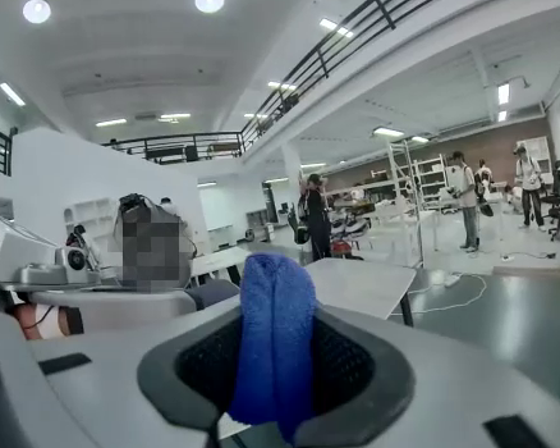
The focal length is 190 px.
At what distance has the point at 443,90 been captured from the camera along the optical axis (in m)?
2.354

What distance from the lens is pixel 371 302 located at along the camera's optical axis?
0.658 metres

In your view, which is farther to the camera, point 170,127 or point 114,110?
point 170,127

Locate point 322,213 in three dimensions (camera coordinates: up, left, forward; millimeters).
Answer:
(162, -648, 2871)

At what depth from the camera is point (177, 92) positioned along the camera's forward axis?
203.62 inches

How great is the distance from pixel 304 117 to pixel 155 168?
117.56 inches

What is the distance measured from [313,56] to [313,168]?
3541mm

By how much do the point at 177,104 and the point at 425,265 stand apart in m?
8.390

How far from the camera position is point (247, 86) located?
525.9cm

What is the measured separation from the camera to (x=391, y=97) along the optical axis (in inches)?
105.80

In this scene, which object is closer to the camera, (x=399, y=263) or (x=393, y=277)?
(x=393, y=277)

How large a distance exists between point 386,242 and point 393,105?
8.726ft

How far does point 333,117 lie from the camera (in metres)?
2.943

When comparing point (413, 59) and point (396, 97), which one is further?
point (396, 97)

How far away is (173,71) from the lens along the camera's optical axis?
13.827ft

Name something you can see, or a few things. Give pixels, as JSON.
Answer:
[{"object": "blue cloth", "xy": [275, 336]}]

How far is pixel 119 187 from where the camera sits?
9.458ft

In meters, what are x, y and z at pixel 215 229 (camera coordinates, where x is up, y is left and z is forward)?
(-0.195, 2.062, 5.997)
